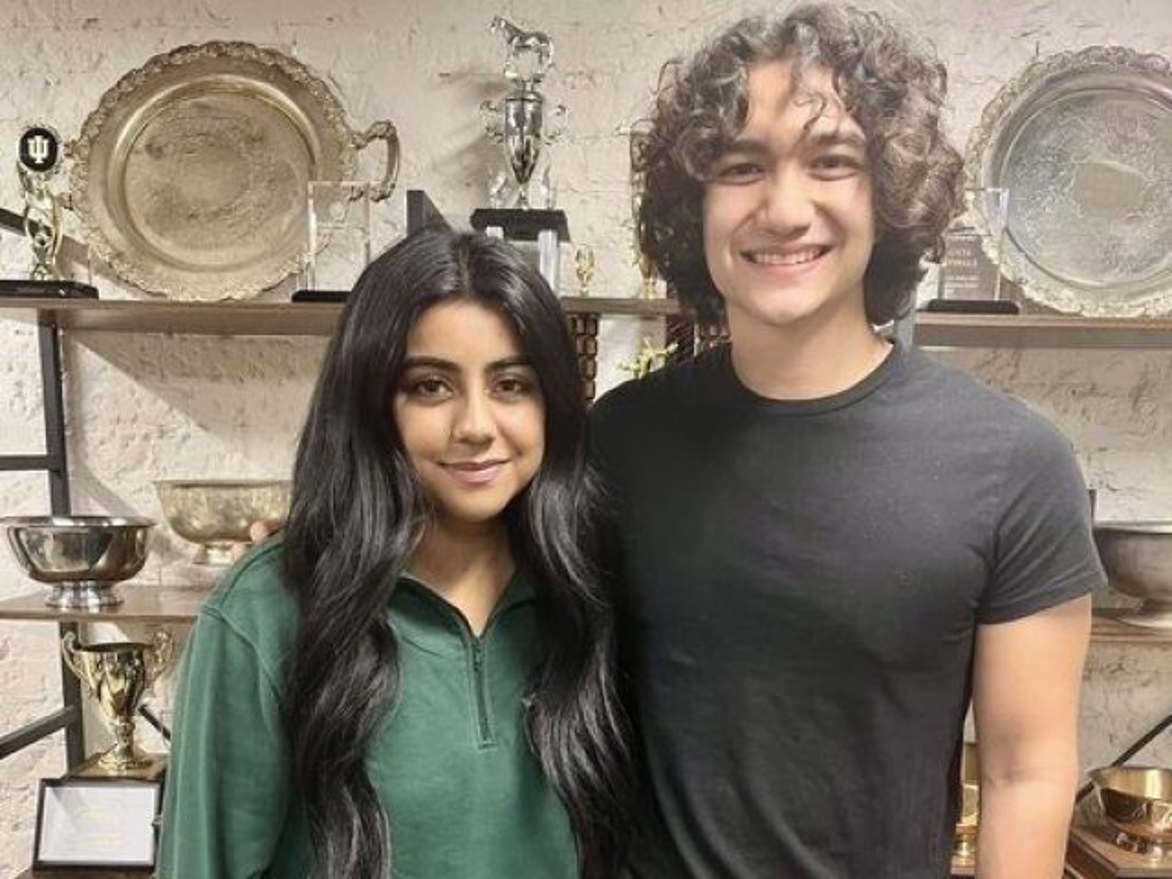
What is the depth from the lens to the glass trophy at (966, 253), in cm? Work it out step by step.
Opposite edges: (974, 188), (974, 314)
Physical span parallel to the image plane ≈ 19.7 cm
Apparent span = 314 − 188 = 126 px
Focal length ≈ 930 px
Distance = focal length × physical span ÷ apparent span = 930 × 19.7 ÷ 126 = 145.4 cm
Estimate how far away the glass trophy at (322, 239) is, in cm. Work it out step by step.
Opposite edges: (345, 180), (325, 303)
Physical span parallel to the image plane ≈ 21.2 cm
Apparent span = √((345 − 325)² + (303 − 180)²) = 125 px
Distance = focal length × physical span ÷ apparent span = 930 × 21.2 ÷ 125 = 157.7 cm
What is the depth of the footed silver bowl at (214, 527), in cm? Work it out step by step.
Opposite edges: (157, 496), (290, 496)
Physical span parallel to the image plane ≈ 21.4 cm
Apparent span = 290 − 157 = 133 px
Distance = focal length × physical span ÷ apparent span = 930 × 21.4 ÷ 133 = 149.6 cm
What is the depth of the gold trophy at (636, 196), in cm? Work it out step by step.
Opposite edges: (634, 122), (647, 299)
Physical span parallel to the image plane ≈ 28.0 cm
Apparent span = √((647 − 634)² + (299 − 122)²) = 177 px
Distance = focal length × physical span ÷ apparent span = 930 × 28.0 ÷ 177 = 147.1 cm
